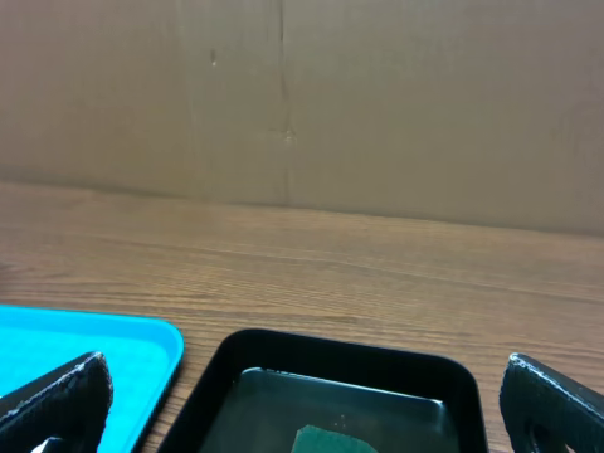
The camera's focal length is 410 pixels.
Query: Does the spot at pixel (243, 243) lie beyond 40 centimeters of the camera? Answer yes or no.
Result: yes
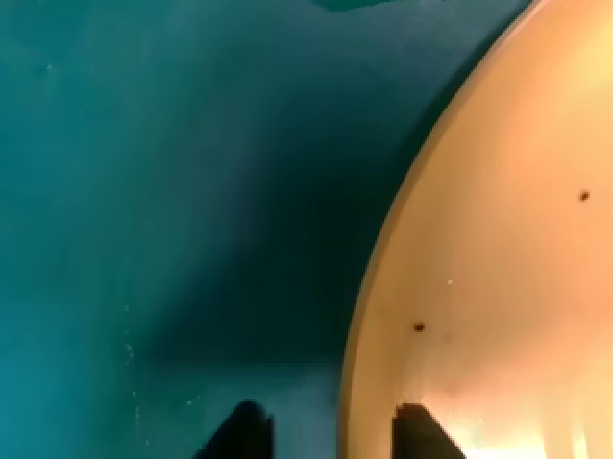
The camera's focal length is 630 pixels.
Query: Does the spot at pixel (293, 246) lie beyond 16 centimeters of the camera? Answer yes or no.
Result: no
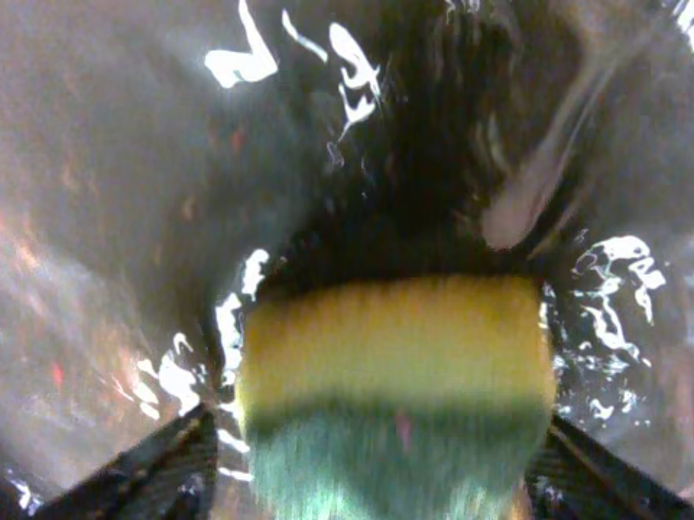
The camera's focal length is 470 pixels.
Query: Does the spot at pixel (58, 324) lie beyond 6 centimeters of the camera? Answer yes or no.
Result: yes
